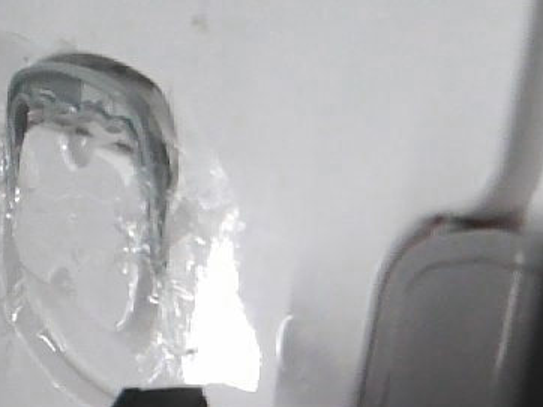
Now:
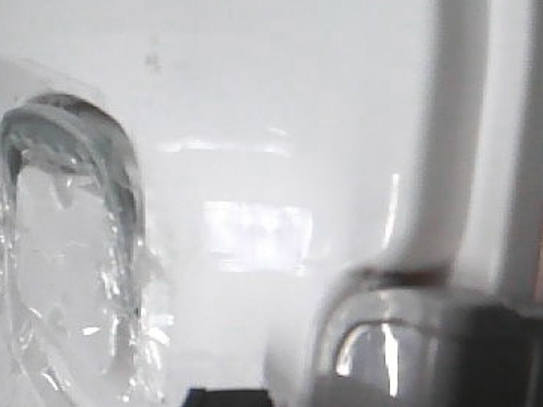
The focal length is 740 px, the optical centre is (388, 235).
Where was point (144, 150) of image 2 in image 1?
[183, 108]
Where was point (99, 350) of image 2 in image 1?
[114, 307]
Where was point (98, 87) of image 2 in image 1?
[130, 45]
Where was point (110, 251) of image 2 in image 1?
[142, 206]
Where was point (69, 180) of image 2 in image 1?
[84, 142]
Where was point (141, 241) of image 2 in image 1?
[179, 195]
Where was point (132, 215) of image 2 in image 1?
[166, 171]
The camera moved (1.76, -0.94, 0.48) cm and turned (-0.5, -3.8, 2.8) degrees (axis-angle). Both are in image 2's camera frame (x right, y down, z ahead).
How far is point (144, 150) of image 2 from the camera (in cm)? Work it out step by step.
Same point in image 1: (183, 108)
Lens distortion: small
Corrected for the turn = (183, 108) rotated by (0.5, 3.8, -2.8) degrees = (229, 112)
Shift in x = 229 - 144 = 85 px
Pixels from centre = 229 - 388 = -159 px
Depth = (focal length · move right - pixels from centre · move ahead) / shift = (740 · 1.76 - (-159) · 0.48) / 85 = (1302.4 - (-76.32)) / 85 = 1378.72 / 85 = 16.2 cm
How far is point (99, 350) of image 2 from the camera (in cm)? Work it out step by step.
Same point in image 1: (114, 307)
Lens distortion: small
Corrected for the turn = (114, 307) rotated by (0.5, 3.8, -2.8) degrees = (172, 311)
Shift in x = 172 - 99 = 73 px
Pixels from centre = 172 - 388 = -216 px
Depth = (focal length · move right - pixels from centre · move ahead) / shift = (740 · 1.76 - (-216) · 0.48) / 73 = (1302.4 - (-103.68)) / 73 = 1406.08 / 73 = 19.3 cm
